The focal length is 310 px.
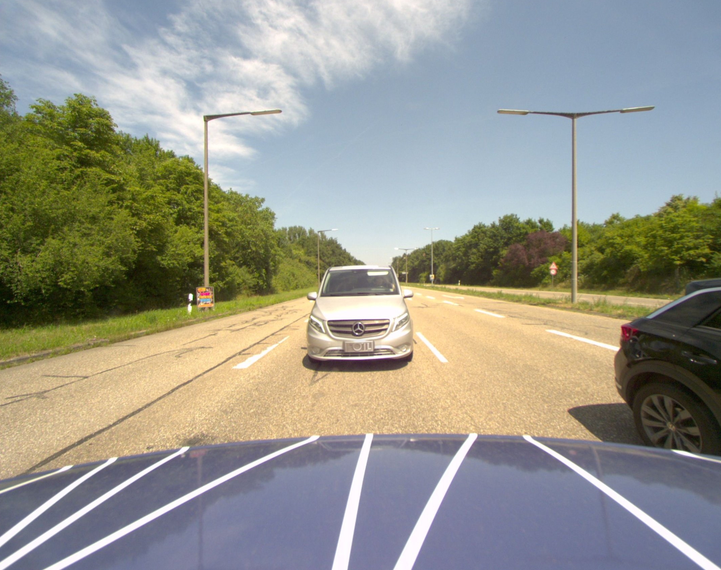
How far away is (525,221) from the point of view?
46.9m

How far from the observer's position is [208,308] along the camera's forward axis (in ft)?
45.0

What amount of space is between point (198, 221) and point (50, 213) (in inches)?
389

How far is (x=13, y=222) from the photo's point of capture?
9.08 metres

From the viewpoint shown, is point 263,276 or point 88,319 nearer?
point 88,319

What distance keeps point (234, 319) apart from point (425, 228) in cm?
3560

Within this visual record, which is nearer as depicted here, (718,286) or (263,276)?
(718,286)

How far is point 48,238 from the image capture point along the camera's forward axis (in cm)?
959

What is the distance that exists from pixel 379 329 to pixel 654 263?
107 ft

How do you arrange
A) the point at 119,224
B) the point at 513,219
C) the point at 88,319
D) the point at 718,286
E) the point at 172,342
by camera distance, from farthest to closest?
the point at 513,219 → the point at 718,286 → the point at 88,319 → the point at 119,224 → the point at 172,342

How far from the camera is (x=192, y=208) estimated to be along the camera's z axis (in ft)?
64.6

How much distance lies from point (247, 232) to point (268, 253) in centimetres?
310

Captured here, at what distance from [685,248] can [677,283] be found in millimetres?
2805

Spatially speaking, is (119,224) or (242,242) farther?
(242,242)

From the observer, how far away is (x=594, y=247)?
35346 mm

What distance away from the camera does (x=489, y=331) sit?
901 cm

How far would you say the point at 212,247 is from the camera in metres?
21.8

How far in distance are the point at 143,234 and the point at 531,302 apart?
64.2ft

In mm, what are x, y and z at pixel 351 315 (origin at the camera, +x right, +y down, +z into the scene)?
(-147, 520, 5255)

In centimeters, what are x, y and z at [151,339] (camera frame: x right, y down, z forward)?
(-611, 159, 923)

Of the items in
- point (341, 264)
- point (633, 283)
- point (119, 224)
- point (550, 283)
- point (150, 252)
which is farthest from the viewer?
point (341, 264)

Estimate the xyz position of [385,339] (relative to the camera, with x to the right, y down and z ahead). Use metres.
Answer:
(0.41, 0.87, 4.92)

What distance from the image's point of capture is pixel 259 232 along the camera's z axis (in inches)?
1196
